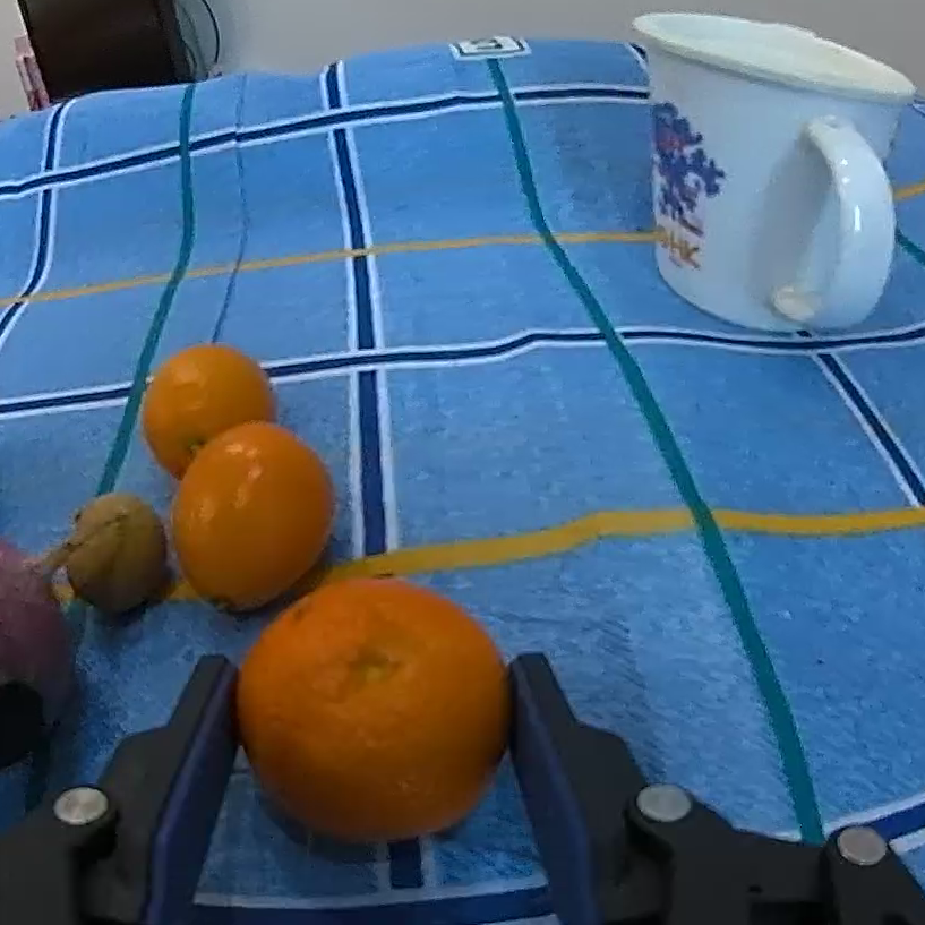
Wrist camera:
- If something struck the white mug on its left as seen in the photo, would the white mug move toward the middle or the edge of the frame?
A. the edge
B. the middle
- A.
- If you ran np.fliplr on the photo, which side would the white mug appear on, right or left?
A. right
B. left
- B.
